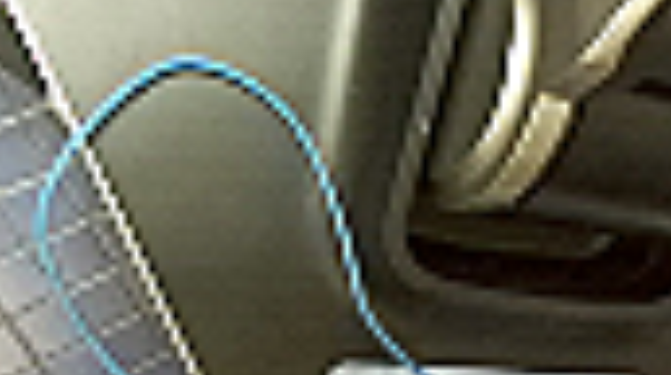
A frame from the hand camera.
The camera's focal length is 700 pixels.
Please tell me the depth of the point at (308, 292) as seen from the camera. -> 0.345 metres.
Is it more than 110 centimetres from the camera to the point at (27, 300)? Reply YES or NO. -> NO.
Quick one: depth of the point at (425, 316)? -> 0.367 metres.
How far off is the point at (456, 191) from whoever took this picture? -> 0.306 metres.
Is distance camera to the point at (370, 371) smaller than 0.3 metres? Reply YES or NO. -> NO.
